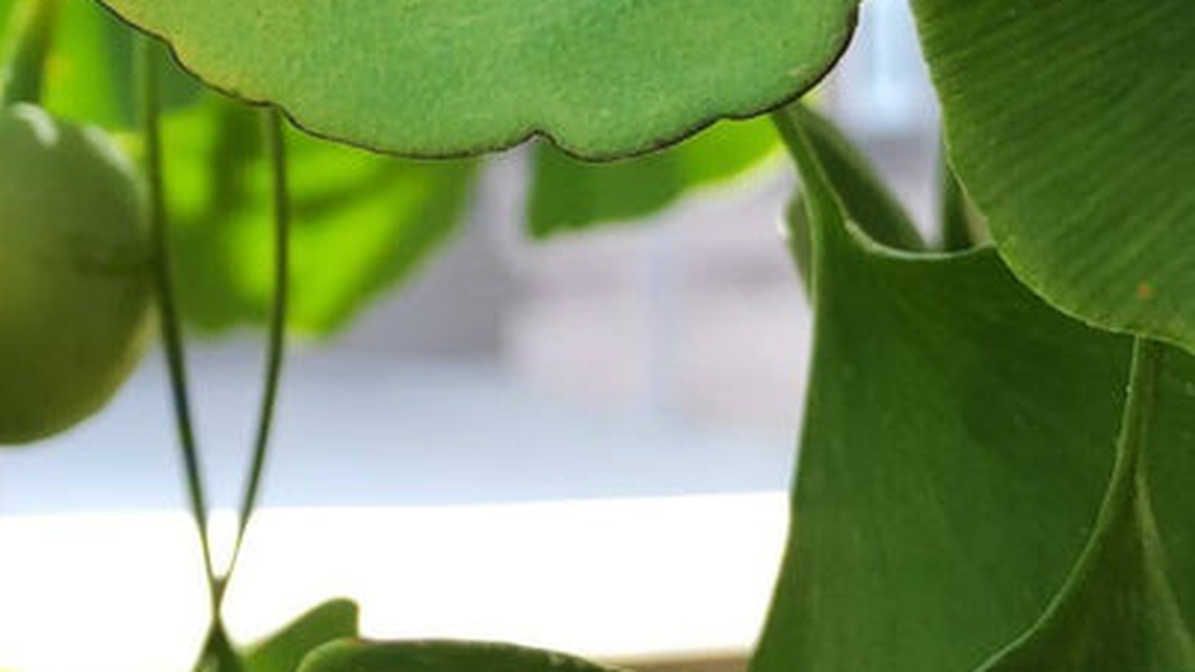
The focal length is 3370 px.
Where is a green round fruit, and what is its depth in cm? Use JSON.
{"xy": [4, 270], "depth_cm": 25.2}
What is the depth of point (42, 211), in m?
0.255
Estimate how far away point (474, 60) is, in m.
0.167
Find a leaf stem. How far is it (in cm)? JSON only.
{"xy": [170, 306], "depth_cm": 26.1}
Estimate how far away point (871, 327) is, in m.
0.218
